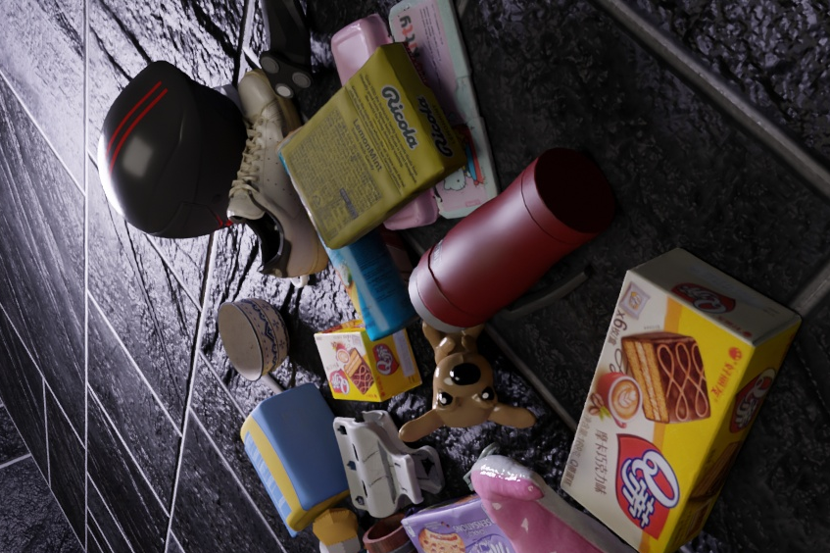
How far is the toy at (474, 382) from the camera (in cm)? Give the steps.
Opposite edges: (401, 426), (534, 425)
Real span across the line of sight ~ 12.9 cm
Span in pixels = sqrt((534 - 401)**2 + (426 - 425)**2) = 133 px
Focal length ~ 900 px
Depth = focal length * real span / span in pixels = 900 * 12.9 / 133 = 87.3 cm
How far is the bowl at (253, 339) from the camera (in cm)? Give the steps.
Opposite edges: (253, 298), (253, 380)
Real span across the line of sight ~ 11.3 cm
Span in pixels = 380 - 298 = 82 px
Depth = focal length * real span / span in pixels = 900 * 11.3 / 82 = 124.0 cm
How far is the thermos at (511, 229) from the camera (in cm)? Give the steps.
Opposite edges: (418, 314), (601, 170)
Real span across the line of sight ~ 19.9 cm
Span in pixels = sqrt((601 - 418)**2 + (314 - 170)**2) = 233 px
Depth = focal length * real span / span in pixels = 900 * 19.9 / 233 = 76.9 cm
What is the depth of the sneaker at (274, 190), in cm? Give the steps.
Opposite edges: (250, 70), (294, 279)
Real span across the line of sight ~ 24.6 cm
Span in pixels = sqrt((294 - 250)**2 + (279 - 70)**2) = 214 px
Depth = focal length * real span / span in pixels = 900 * 24.6 / 214 = 103.5 cm
